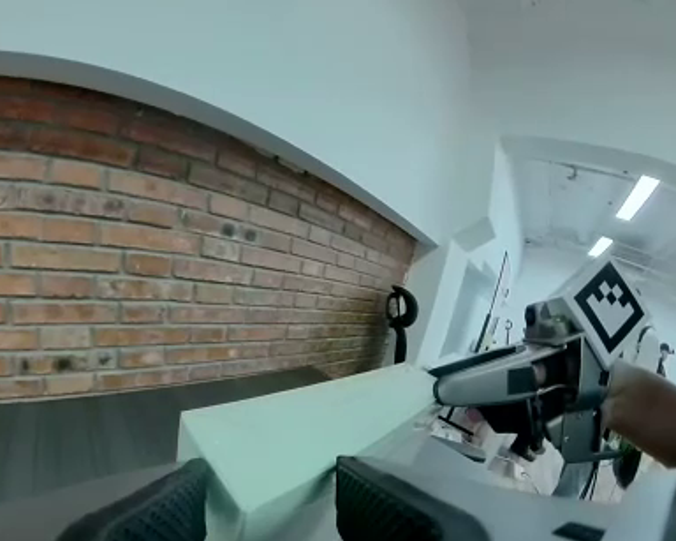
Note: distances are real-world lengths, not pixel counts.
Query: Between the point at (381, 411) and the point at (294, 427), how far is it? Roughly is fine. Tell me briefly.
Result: I'd say 2 inches.
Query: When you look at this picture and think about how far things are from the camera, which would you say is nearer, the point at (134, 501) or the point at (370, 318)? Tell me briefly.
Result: The point at (134, 501), I think.
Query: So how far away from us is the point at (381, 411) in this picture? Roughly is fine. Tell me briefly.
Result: Maybe 5 inches.
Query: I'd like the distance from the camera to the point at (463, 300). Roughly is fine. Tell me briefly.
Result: That's 89 inches.
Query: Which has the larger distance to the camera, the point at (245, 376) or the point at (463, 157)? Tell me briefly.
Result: I think the point at (463, 157).
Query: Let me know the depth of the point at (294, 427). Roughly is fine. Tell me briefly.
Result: Roughly 4 inches.
